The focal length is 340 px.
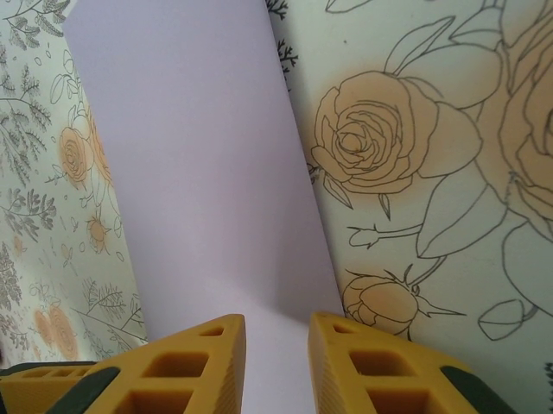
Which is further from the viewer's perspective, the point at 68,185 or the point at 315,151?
the point at 68,185

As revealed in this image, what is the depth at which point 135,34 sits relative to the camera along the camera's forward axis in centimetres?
11.1

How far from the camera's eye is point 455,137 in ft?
0.206

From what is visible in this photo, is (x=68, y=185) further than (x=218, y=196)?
Yes

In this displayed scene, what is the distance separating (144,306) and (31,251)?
0.464ft

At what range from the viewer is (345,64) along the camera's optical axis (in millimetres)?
72

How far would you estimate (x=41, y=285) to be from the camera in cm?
23.9

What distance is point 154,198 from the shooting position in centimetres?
12.7

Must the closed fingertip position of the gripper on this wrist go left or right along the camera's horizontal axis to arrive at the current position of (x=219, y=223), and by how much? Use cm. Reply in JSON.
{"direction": "left", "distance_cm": 1.9}

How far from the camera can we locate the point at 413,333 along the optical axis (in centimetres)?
7.6

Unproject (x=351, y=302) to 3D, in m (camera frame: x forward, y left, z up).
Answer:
(0.085, -0.018, -0.024)

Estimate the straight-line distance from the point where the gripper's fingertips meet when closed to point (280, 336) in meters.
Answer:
0.010

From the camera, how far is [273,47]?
0.081m

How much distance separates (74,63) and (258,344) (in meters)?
0.135

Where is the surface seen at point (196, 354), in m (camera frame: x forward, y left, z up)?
(0.071, 0.017, -0.031)

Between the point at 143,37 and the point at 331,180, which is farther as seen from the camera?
the point at 143,37

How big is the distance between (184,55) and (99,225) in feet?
0.325

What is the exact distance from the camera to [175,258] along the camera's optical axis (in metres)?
0.127

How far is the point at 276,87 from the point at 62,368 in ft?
0.563

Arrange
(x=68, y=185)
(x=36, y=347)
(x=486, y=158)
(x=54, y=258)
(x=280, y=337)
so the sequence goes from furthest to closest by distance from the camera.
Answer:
(x=36, y=347)
(x=54, y=258)
(x=68, y=185)
(x=280, y=337)
(x=486, y=158)

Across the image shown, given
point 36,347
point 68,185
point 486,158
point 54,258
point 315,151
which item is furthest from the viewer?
point 36,347

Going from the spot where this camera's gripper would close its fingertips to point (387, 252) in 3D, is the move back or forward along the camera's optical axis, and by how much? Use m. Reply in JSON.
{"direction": "back", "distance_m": 0.018}

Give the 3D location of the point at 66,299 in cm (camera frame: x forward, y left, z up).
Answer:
(21.4, 13.4, -5.9)

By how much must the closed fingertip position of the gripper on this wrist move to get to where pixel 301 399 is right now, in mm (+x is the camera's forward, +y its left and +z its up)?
(9, -7, -25)

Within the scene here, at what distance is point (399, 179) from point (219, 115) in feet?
0.173

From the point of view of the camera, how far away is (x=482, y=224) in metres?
0.063

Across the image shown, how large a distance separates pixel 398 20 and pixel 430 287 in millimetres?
54
